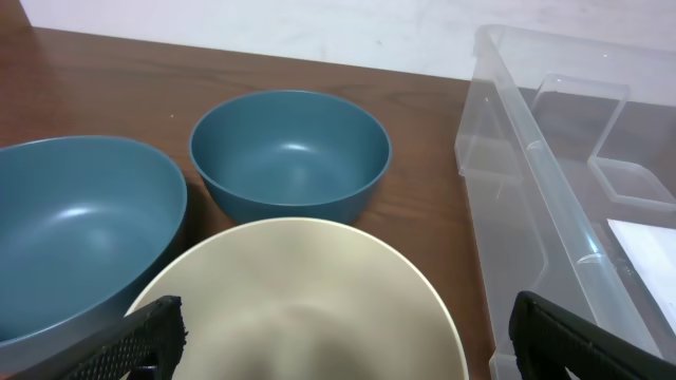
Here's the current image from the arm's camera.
[request] Give me the depth of the cream bowl at (306, 296). Measure in centimetres.
[reply] 23.3 cm
[request] Find the distance between point (543, 207) and the camera. Measure in centimetres.
[reply] 18.0 cm
[request] In this picture, how far from the camera is point (538, 48), in centimetres?
[reply] 35.5 cm
[request] Could you check which is nearer to the camera, point (532, 34) or point (45, 149)?
[reply] Point (45, 149)
